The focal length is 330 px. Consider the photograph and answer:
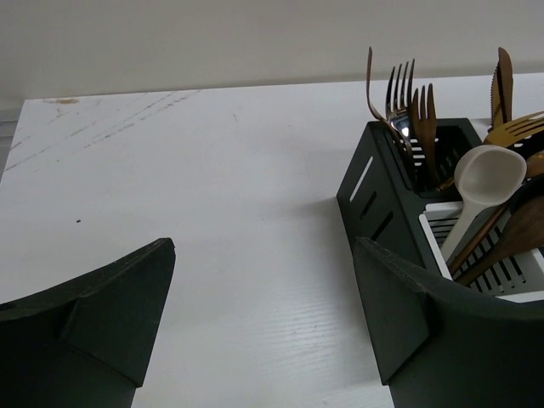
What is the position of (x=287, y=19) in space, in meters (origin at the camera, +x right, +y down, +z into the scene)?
(0.018, -0.257, 0.447)

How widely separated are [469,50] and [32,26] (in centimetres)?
64.1

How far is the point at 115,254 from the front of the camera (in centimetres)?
36.1

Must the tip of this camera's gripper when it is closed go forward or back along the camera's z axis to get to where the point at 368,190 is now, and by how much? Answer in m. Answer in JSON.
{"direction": "forward", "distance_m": 0.178}

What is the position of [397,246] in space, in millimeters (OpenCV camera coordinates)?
(103, 32, 278)

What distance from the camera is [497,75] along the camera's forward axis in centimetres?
30.4

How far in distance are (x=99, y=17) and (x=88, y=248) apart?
0.277 m

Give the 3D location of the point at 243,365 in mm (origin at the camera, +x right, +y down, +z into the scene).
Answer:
(-29, 149, 314)

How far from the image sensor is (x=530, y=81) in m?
0.597

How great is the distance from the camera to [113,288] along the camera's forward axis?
95 mm

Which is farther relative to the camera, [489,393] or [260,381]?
[260,381]

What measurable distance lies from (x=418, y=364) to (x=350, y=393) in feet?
0.867

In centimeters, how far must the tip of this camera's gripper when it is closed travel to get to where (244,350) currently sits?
21.1

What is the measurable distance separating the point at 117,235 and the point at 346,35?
41.7 cm

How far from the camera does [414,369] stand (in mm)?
86

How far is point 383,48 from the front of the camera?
51.7 cm

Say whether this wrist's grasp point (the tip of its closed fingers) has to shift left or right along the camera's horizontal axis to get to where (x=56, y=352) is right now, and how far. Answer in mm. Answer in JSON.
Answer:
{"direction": "left", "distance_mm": 41}

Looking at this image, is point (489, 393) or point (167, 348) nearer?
point (489, 393)

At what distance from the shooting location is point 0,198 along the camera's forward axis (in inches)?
15.13

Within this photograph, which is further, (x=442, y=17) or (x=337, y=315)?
(x=442, y=17)

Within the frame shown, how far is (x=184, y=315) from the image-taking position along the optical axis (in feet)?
1.093

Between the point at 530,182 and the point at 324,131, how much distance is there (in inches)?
11.10

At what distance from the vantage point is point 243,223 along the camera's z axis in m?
0.393

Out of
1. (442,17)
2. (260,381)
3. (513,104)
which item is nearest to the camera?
(260,381)

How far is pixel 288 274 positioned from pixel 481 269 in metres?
0.183

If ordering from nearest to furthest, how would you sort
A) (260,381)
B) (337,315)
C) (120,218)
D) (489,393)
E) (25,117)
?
(489,393) < (260,381) < (337,315) < (120,218) < (25,117)

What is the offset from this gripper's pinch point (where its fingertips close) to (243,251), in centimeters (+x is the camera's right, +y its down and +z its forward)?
(-2.9, 3.2, 22.6)
